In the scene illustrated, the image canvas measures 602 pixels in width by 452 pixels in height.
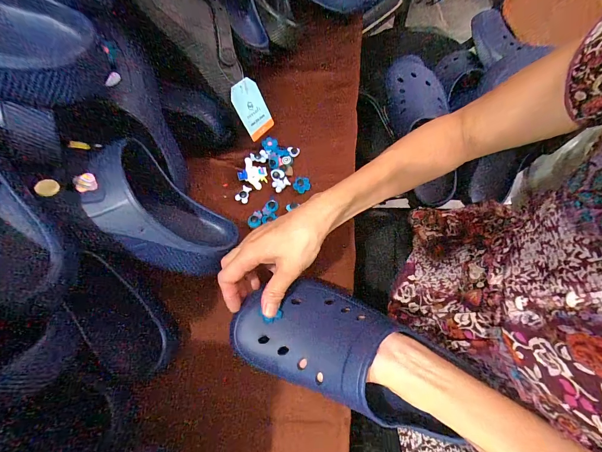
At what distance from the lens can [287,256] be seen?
28.9 cm

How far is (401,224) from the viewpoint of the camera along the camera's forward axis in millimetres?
523

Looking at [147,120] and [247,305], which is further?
[147,120]

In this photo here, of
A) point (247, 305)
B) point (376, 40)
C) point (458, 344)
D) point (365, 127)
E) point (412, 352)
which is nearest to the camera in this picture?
point (412, 352)

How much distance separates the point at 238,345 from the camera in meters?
0.32

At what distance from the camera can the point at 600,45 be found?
0.23m

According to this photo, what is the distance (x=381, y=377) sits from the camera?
11.26 inches

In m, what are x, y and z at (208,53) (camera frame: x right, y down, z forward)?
(-0.122, -0.228, 0.397)

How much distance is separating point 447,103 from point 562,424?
57.3 centimetres

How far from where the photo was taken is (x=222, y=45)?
40.0 cm

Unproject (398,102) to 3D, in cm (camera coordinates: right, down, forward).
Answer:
(20.3, -25.8, 62.8)

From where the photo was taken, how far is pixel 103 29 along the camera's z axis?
1.127ft

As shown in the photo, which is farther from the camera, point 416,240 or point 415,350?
point 416,240

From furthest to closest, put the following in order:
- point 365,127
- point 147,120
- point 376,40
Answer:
point 376,40
point 365,127
point 147,120

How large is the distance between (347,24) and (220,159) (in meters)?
0.39

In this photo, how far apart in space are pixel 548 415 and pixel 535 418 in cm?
1.1

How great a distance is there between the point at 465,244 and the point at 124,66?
50.3cm

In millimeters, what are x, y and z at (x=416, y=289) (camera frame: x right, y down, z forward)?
(175, 96, 454)

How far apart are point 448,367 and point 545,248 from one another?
145 mm

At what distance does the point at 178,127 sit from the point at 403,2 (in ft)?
3.06

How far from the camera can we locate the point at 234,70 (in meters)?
0.42

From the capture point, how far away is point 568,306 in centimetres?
24.3
